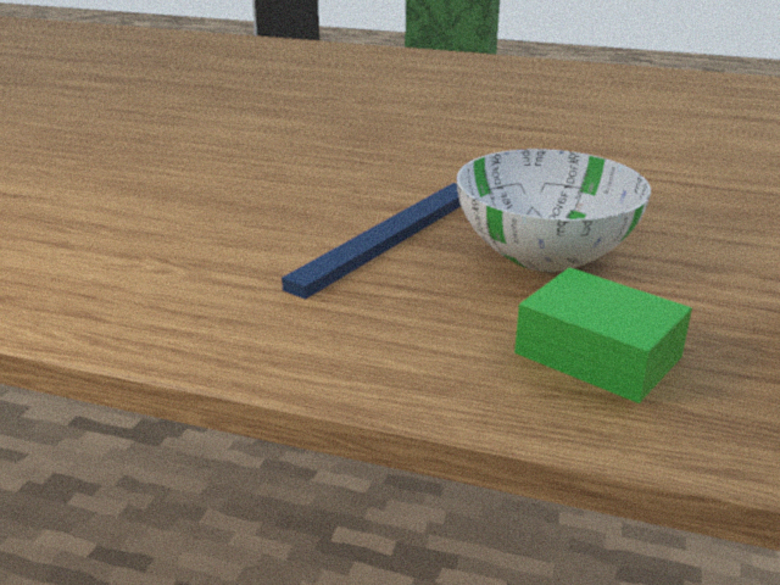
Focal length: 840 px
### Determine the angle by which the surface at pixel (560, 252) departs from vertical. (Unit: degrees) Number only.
33

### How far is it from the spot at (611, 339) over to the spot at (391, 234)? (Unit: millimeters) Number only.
248

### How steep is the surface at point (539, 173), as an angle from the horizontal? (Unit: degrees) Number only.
69

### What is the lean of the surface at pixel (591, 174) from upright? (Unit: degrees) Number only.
17

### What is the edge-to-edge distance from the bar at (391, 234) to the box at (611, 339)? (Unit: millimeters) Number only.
163

